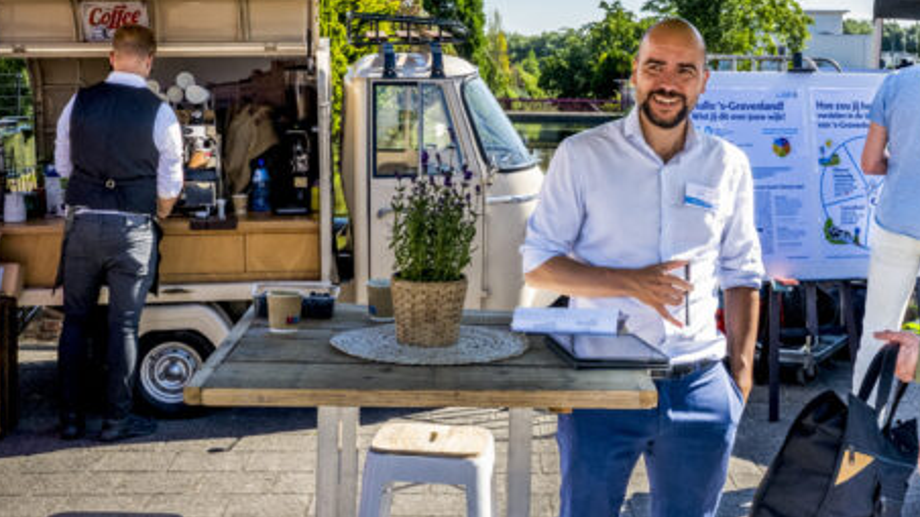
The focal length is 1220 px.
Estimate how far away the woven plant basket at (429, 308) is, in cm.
301.2
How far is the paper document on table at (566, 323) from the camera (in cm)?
305.6
